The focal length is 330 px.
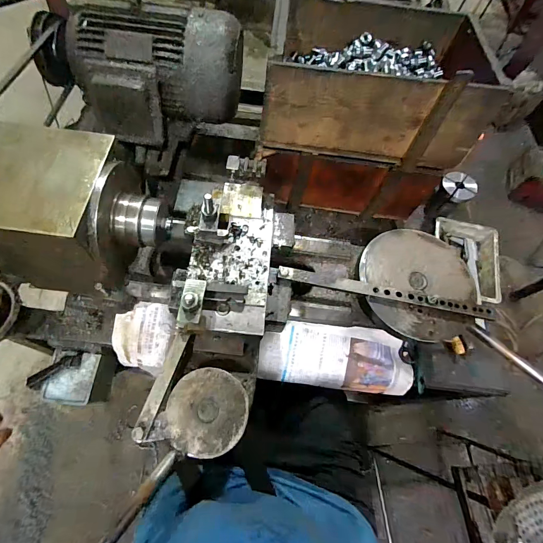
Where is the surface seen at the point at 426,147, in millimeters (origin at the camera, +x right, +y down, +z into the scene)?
(257, -208, 555)

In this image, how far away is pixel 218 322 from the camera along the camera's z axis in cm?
42.2

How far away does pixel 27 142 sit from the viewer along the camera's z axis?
0.384 metres

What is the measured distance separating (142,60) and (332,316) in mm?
541

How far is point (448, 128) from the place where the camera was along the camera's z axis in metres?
0.522

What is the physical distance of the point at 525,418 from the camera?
128.9 cm

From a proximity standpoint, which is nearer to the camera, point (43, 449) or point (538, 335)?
point (43, 449)

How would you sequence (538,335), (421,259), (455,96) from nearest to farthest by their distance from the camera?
(455,96) → (421,259) → (538,335)

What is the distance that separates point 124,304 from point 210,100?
402 millimetres

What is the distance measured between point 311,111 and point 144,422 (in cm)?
50.0

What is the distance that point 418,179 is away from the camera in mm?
634

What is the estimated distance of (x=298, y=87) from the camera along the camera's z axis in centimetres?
48.3

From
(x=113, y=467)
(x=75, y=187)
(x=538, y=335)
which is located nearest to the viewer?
(x=75, y=187)

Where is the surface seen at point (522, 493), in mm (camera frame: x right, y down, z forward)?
(442, 391, 626)

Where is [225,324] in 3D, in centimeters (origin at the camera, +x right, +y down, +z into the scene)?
(-6.0, 6.8, 42.2)

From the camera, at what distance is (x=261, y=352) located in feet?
1.969

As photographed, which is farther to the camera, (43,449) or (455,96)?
(43,449)

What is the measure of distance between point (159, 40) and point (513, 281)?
1690 mm

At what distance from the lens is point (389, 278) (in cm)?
54.2

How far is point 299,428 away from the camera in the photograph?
0.577 meters

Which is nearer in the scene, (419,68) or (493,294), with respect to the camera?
(419,68)

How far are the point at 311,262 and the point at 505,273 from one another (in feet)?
4.767

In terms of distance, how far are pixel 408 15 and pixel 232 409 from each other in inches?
28.75
